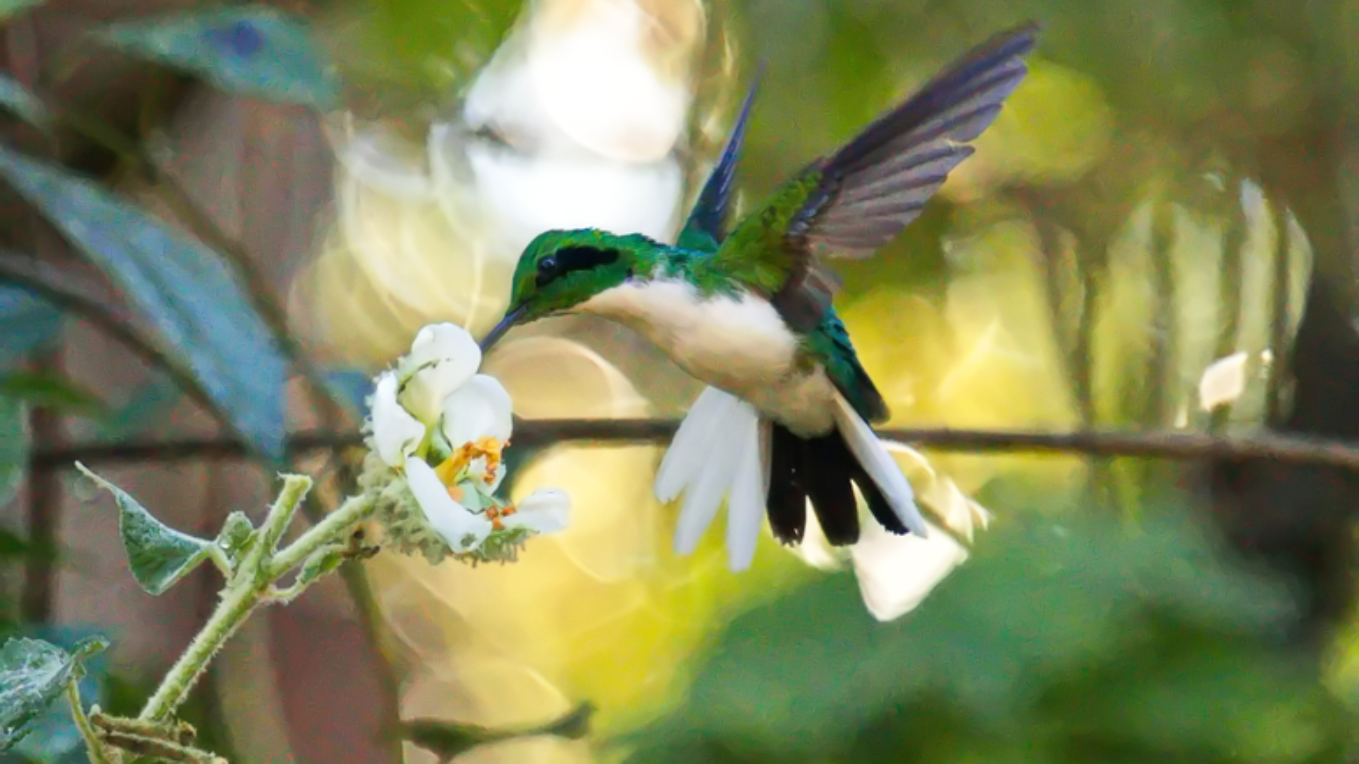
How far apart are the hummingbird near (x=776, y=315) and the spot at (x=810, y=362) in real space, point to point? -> About 0.6 in
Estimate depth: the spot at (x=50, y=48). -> About 21.9 in
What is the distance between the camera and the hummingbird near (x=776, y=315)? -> About 16.2 in
